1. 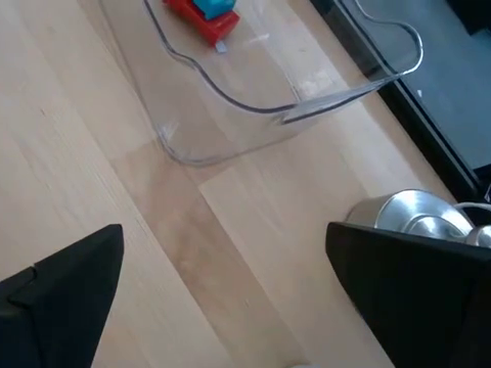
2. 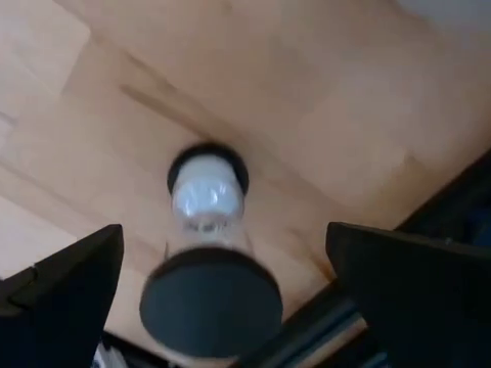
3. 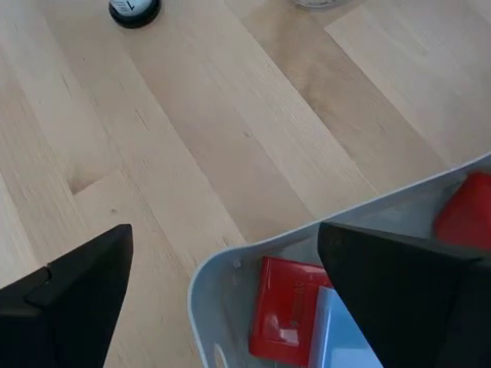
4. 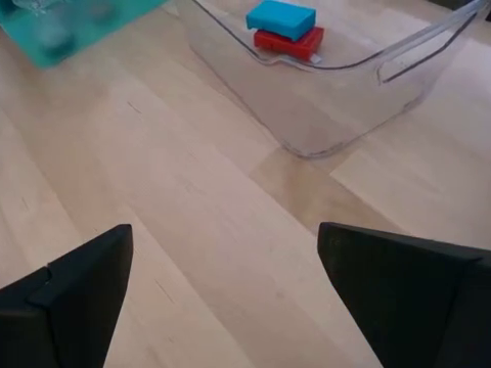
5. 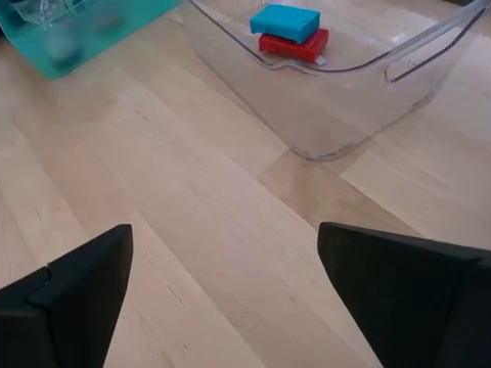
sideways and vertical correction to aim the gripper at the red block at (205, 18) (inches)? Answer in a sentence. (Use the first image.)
Pointing the fingers straight at the red block at (205, 18) calls for a shift of 0.2 in to the left and 3.4 in up.

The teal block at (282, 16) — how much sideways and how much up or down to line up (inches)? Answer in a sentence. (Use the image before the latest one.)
For the TCP to aim directly at the teal block at (282, 16), the required in-plane correction is 2.9 in to the right and 3.7 in up.

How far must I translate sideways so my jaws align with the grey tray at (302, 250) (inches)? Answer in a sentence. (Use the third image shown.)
Laterally, the grey tray at (302, 250) lies away from the gripper tips by 2.3 in to the right.

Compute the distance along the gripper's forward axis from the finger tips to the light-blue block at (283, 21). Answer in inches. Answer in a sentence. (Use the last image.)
Looking down the gripper's axis, the fingertips are behind the light-blue block at (283, 21) by 10.5 in.

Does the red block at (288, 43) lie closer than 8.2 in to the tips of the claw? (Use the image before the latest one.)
no

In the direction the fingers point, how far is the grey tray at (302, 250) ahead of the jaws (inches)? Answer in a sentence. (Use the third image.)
Looking down the gripper's axis, the fingertips are behind the grey tray at (302, 250) by 3.7 in.

